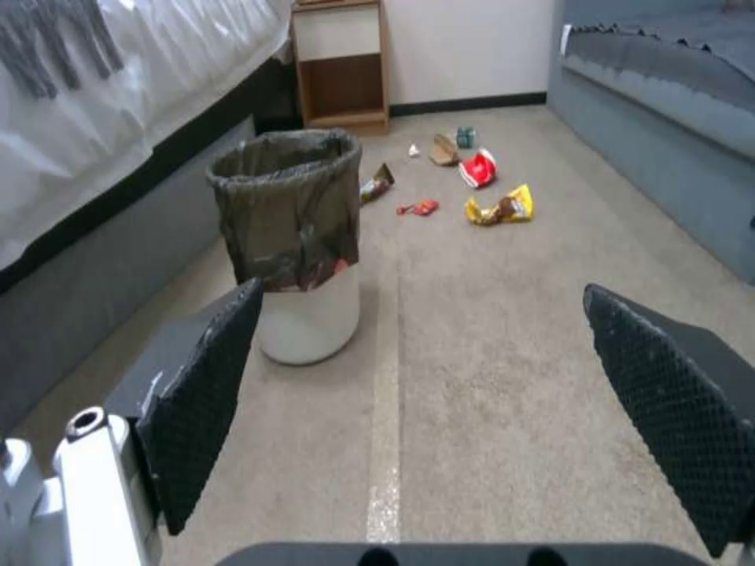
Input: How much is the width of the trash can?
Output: Best guess: 7.9 in.
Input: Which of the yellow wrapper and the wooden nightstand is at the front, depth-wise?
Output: Looks like the yellow wrapper.
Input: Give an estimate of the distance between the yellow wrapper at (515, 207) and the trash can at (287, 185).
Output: Around 26.7 in.
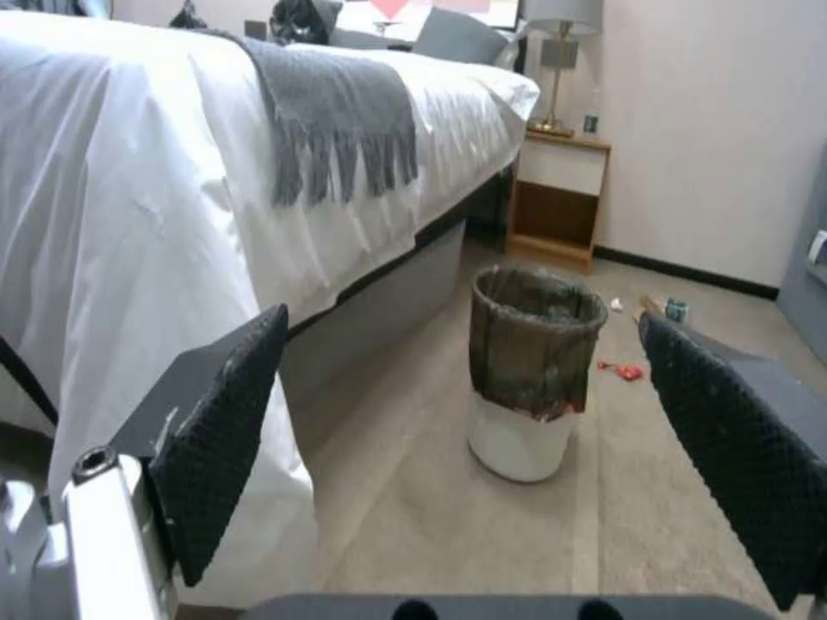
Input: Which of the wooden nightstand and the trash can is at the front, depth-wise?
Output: Looks like the trash can.
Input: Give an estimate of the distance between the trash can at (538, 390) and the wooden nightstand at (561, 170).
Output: Around 50.6 in.
